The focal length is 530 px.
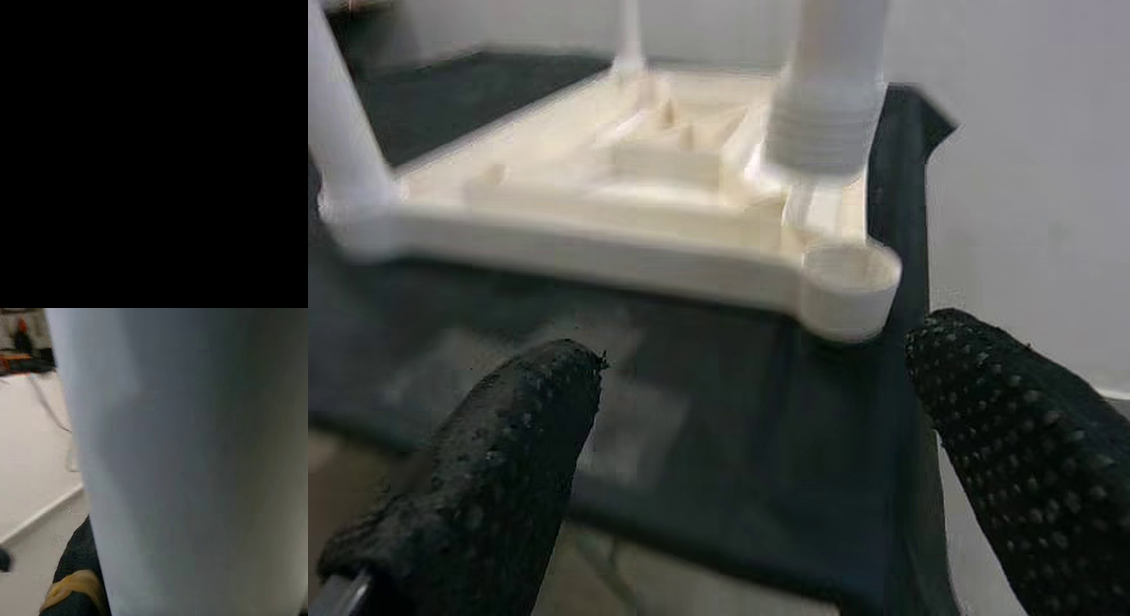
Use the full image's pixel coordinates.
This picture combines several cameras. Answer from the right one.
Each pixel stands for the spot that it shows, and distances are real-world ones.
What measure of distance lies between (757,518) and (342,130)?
13.23 inches

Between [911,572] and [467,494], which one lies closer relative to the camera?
[467,494]

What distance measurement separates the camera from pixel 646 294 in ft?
1.06

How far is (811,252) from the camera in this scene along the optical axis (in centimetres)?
29.3

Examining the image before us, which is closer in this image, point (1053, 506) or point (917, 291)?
point (1053, 506)

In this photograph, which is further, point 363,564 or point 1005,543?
point 1005,543

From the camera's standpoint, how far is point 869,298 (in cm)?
27.3

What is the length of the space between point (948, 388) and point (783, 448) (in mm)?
153

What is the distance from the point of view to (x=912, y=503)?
21.0 cm

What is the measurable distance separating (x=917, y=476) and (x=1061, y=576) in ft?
0.54

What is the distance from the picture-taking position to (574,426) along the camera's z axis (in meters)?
0.09

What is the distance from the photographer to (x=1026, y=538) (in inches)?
2.74

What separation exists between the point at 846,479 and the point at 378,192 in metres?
0.34

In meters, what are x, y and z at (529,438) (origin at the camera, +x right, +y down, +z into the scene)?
(-0.026, 0.018, 0.069)

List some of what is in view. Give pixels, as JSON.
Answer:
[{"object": "socket", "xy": [847, 281]}]

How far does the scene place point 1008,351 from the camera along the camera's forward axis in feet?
0.26

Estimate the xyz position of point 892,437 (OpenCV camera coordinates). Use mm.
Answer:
(77, 59, 237)

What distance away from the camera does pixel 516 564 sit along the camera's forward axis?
0.07 meters
